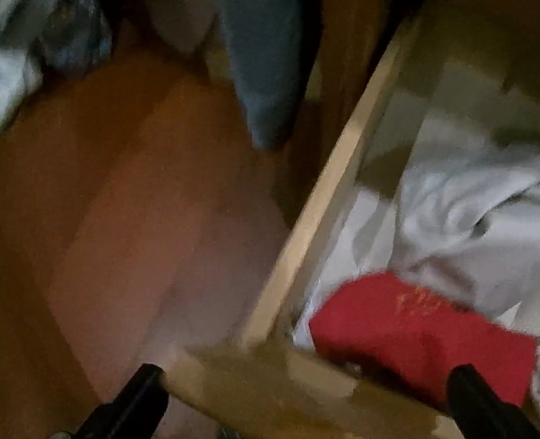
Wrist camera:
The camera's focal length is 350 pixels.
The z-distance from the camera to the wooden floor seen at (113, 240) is 0.583 metres.
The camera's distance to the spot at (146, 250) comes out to 0.568 metres.
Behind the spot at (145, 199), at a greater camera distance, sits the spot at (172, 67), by 0.096 metres.
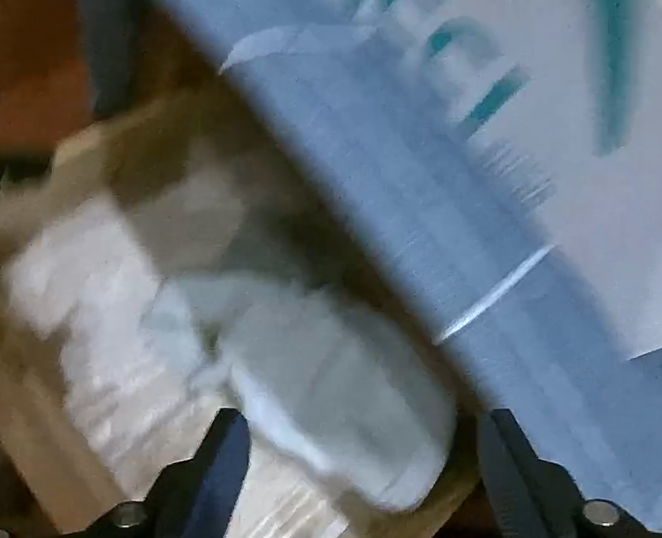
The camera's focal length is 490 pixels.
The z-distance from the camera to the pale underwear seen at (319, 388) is 0.308 metres.
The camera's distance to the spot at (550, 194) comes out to 0.187 metres.
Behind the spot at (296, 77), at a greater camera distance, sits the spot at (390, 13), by 0.030 metres.
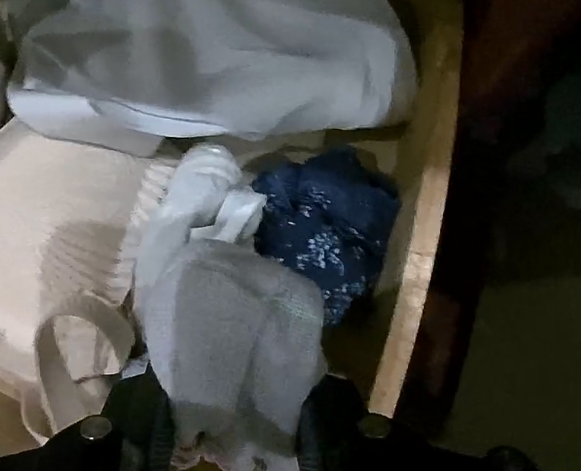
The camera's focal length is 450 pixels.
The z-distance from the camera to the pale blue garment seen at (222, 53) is 0.193 metres.
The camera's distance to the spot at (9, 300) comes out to 0.166 metres.
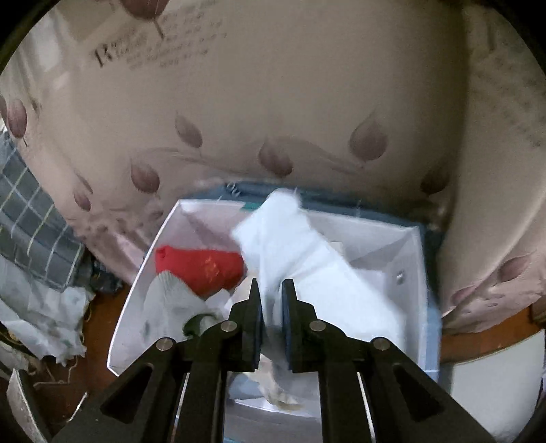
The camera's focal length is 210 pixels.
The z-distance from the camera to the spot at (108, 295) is 0.787 metres.
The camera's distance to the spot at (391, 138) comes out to 0.228 metres.
